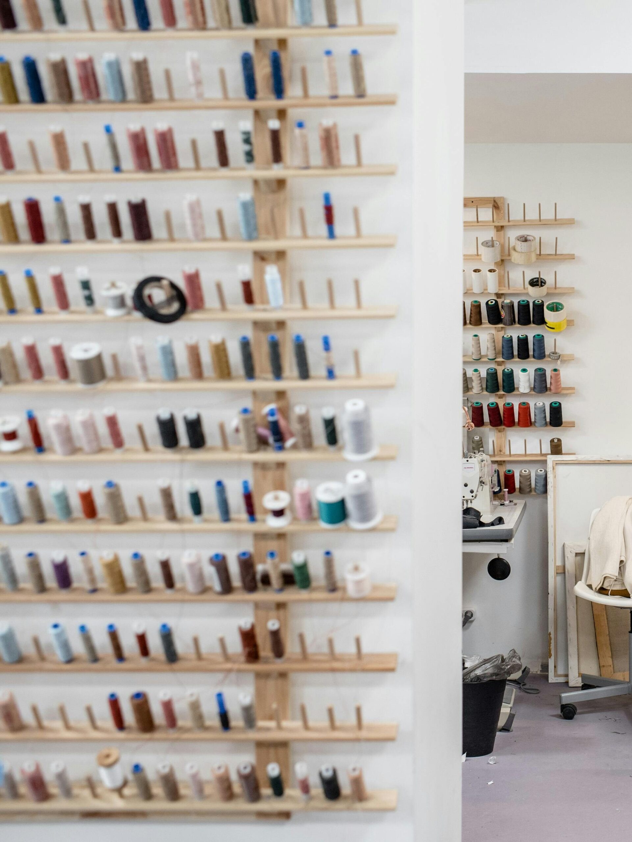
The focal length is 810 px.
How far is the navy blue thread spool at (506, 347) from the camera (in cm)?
513.7
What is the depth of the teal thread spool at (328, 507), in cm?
192.0
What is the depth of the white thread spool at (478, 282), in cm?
509.8
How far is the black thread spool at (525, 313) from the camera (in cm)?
510.5
